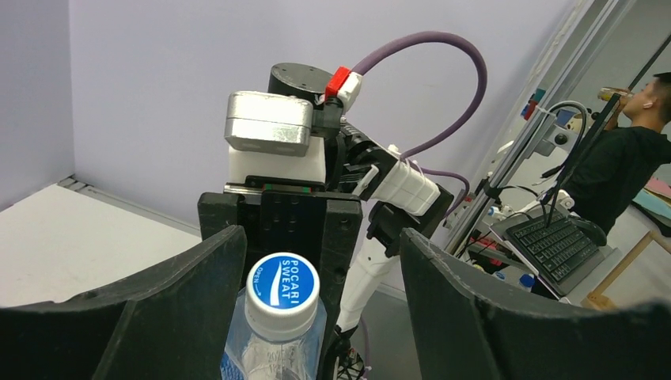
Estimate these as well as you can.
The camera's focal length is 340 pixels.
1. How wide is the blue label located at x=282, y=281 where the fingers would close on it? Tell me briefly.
Around 23 millimeters across.
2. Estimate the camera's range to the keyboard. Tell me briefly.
About 695 millimeters from the camera.
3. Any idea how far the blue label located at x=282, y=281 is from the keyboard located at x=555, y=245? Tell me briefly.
738 millimeters or so.
